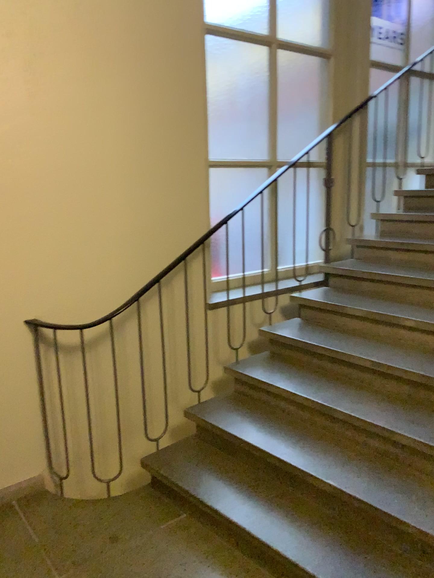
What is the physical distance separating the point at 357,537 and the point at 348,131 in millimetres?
3093

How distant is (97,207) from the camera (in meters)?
2.53

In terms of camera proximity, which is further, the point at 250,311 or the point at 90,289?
the point at 250,311

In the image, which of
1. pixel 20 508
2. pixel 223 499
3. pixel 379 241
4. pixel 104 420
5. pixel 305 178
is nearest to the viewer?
pixel 223 499

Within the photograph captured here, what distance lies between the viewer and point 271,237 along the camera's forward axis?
10.8ft

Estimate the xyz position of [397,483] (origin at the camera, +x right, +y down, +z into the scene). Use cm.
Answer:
(74, 81, 194)

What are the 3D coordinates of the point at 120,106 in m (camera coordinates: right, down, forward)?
(-0.51, -0.93, 2.53)

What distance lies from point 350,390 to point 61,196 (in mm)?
1775

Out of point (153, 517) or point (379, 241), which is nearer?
point (153, 517)

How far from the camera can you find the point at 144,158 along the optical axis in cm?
266

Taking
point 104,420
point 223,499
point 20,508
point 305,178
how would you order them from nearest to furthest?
1. point 223,499
2. point 20,508
3. point 104,420
4. point 305,178

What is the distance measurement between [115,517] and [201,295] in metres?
1.35

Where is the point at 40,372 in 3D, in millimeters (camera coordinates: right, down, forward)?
(-891, 457, 2432)

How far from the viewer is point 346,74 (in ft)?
12.5

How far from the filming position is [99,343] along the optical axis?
8.65 ft

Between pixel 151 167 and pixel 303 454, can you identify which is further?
pixel 151 167

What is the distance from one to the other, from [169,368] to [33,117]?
62.3 inches

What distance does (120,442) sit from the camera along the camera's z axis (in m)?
2.55

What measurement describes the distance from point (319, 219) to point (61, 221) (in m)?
1.80

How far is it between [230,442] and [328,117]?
2.69 meters

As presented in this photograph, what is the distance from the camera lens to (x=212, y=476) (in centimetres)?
231

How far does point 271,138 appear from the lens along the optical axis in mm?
3498

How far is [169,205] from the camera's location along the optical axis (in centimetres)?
281
